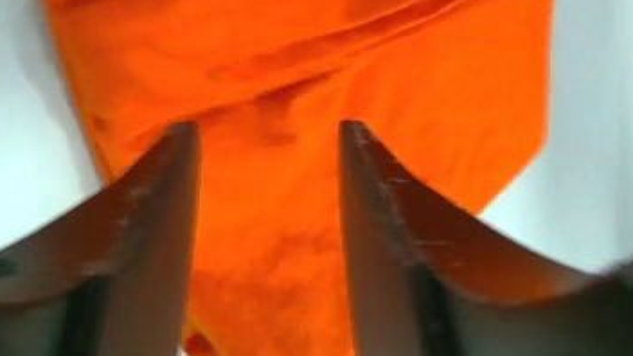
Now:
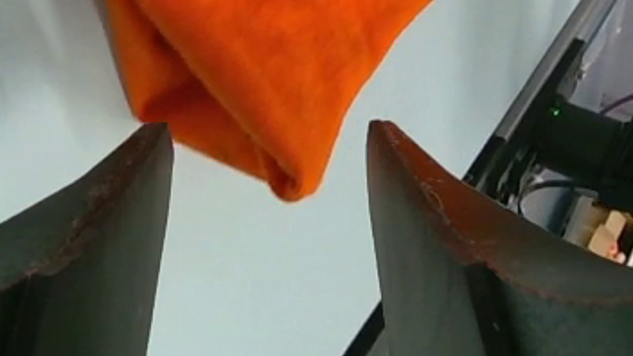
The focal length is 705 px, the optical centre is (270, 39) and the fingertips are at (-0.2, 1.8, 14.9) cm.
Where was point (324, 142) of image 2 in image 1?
out of view
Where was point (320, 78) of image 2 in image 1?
[337, 318]
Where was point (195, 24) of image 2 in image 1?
[207, 292]
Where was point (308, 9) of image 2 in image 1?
[331, 252]
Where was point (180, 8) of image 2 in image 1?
[195, 279]
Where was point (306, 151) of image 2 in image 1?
out of view
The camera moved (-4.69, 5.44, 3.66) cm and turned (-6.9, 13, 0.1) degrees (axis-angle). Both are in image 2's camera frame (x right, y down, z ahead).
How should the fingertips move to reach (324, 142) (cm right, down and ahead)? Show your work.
Same point in image 1: out of view, so can't triangulate
Estimated depth ~ 19.5 cm
Right of the camera = (x - centre x) * depth / focal length = (324 - 270) * 19.5 / 705 = 1.5 cm
Down from the camera = (y - centre y) * depth / focal length = (142 - 39) * 19.5 / 705 = 2.8 cm
Offset = (right, down, depth) - fingertips = (1.5, 2.8, 19.5) - (-0.2, 1.8, 14.9) = (1.7, 1.0, 4.6) cm
Between the fingers? no
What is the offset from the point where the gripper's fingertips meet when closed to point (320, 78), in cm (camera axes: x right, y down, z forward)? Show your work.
Same point in image 1: (337, 318)
Lens distortion: small
Corrected for the turn = (337, 318) rotated by (6.9, -13, -0.1) degrees = (177, 225)
Shift in y = 225 - 78 = 147 px
Pixels from centre = 225 - 39 = 186 px
Depth = (focal length * move down - pixels from centre * move ahead) / shift = (705 * 5.44 - 186 * 3.66) / 147 = (3835.2 - 680.76) / 147 = 3154.44 / 147 = 21.5 cm
Right of the camera = (x - centre x) * depth / focal length = (320 - 270) * 21.5 / 705 = 1.5 cm
Down from the camera = (y - centre y) * depth / focal length = (78 - 39) * 21.5 / 705 = 1.2 cm
Offset = (right, down, depth) - fingertips = (1.5, 1.2, 21.5) - (-0.2, 1.8, 14.9) = (1.7, -0.6, 6.6) cm
Between the fingers? no
